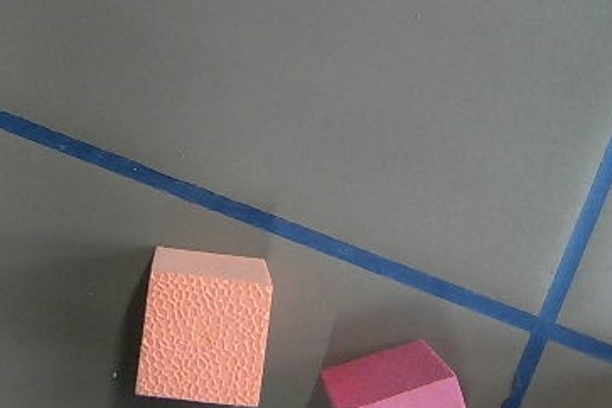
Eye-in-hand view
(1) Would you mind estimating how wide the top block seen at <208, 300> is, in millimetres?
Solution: 57
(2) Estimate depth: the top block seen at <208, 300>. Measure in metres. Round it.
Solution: 0.37
